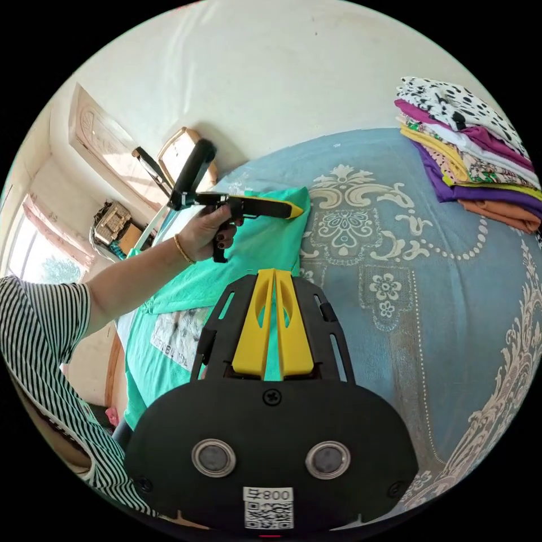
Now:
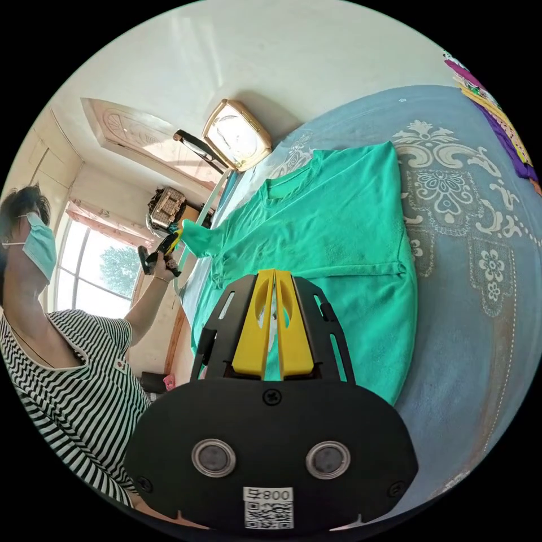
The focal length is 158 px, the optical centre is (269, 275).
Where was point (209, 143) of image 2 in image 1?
[162, 166]
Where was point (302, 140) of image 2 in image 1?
[242, 177]
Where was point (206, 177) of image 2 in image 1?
[154, 198]
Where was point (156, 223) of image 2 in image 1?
[99, 238]
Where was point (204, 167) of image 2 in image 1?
[154, 188]
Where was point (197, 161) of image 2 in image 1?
[149, 181]
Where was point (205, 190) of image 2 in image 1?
[151, 211]
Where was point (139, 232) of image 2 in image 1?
[81, 246]
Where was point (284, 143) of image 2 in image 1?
[228, 177]
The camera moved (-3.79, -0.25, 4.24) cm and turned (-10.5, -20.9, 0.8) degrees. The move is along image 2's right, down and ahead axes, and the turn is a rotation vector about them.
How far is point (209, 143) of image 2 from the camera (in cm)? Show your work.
Same point in image 1: (162, 166)
Lens distortion: too large to triangulate
Depth ≈ 68.3 cm
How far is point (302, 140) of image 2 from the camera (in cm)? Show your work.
Same point in image 1: (242, 177)
Lens distortion: too large to triangulate
Depth ≈ 41.3 cm
